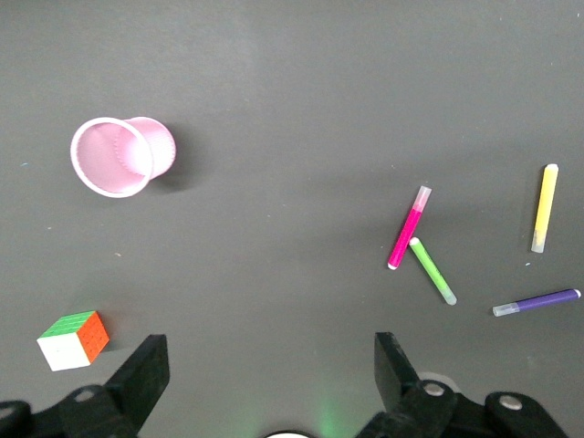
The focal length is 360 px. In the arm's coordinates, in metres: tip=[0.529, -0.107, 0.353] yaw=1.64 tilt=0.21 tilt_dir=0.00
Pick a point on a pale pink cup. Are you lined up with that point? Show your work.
Pale pink cup: pixel (123, 155)
Spot straight below the gripper: (290, 193)
Offset right in the picture ≈ -0.228 m
Offset up in the picture ≈ 0.061 m
Picture right, in the arm's axes = (cos(yaw), sin(yaw)) = (cos(1.64), sin(1.64)) = (-0.069, 0.998)
Picture up, in the arm's axes = (-sin(yaw), cos(yaw)) = (-0.998, -0.069)
Move = offset right × picture right + offset up × picture up = -0.228 × (-0.069, 0.998) + 0.061 × (-0.998, -0.069) = (-0.045, -0.232) m
New position = tip + move = (0.529, -0.107) + (-0.045, -0.232) = (0.484, -0.339) m
Distance to move = √((-0.045)² + (-0.232)²) = 0.236 m
Lined up (within 0.02 m)? 0.236 ≥ 0.02, so no
